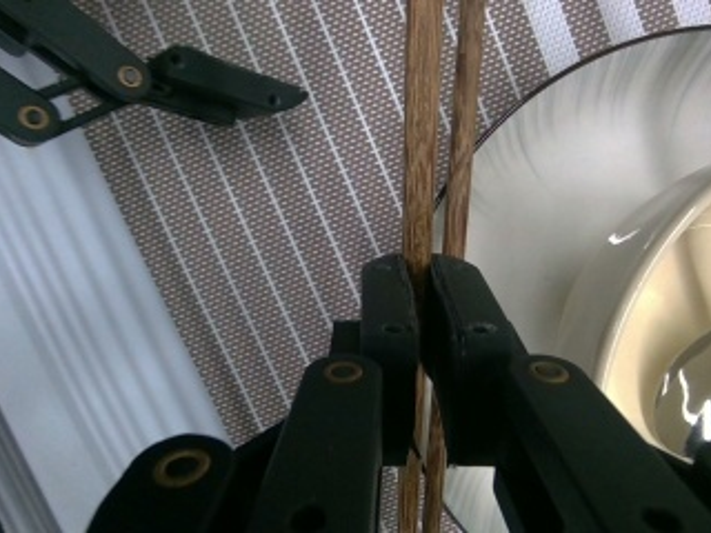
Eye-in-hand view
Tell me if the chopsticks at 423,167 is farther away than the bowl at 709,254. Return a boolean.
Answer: False
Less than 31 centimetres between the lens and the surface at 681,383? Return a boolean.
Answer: True
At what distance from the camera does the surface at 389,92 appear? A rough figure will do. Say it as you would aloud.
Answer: Sixteen centimetres
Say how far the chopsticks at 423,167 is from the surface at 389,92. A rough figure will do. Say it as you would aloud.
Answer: Nine centimetres
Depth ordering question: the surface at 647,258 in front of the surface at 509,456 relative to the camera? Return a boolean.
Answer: False
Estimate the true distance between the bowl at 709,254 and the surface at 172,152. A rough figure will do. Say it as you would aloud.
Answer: Eighteen centimetres
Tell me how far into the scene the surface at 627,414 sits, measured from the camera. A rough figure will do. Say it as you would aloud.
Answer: Fifteen centimetres
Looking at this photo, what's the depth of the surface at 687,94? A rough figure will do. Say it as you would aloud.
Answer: Fourteen centimetres
